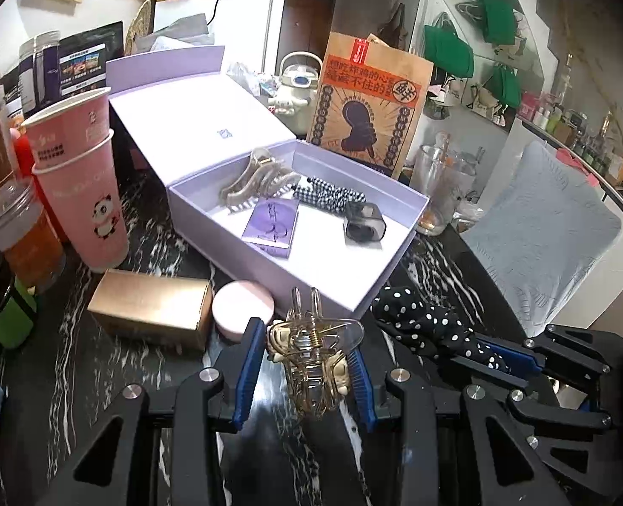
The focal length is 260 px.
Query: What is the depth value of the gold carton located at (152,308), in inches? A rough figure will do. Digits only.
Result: 6
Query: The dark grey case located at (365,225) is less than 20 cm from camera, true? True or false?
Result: false
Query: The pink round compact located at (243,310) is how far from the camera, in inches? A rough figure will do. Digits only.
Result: 8
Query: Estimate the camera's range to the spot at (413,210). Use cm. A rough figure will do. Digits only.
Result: 33
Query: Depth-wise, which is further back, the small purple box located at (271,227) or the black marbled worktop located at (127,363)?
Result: small purple box
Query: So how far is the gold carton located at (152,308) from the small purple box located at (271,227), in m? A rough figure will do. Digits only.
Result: 0.15
